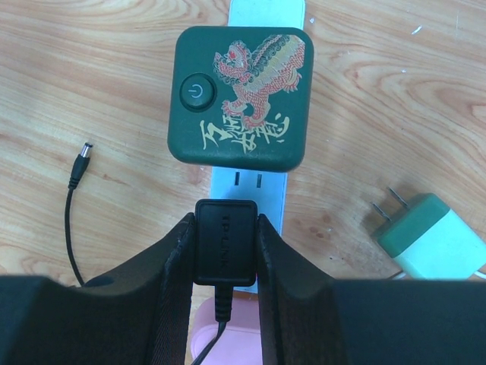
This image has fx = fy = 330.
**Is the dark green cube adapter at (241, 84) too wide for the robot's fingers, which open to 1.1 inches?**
yes

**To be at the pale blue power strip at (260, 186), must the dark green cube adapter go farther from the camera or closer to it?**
farther

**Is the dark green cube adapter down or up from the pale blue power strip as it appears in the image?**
up

